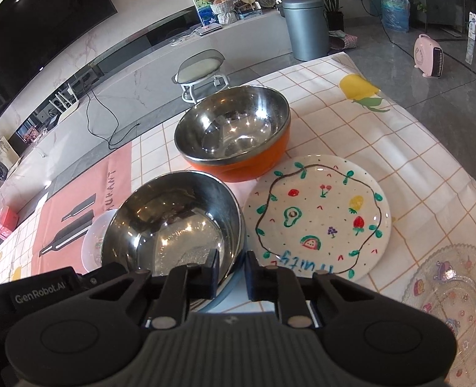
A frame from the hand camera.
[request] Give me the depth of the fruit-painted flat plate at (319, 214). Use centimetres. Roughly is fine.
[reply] 22 centimetres
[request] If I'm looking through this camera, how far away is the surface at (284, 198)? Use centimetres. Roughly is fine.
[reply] 24 centimetres
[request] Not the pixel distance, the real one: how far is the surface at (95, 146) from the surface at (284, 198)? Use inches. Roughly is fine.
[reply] 61 inches
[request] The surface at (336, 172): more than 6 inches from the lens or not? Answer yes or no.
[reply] Yes
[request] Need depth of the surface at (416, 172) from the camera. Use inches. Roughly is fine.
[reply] 8 inches
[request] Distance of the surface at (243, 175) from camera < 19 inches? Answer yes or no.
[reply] Yes
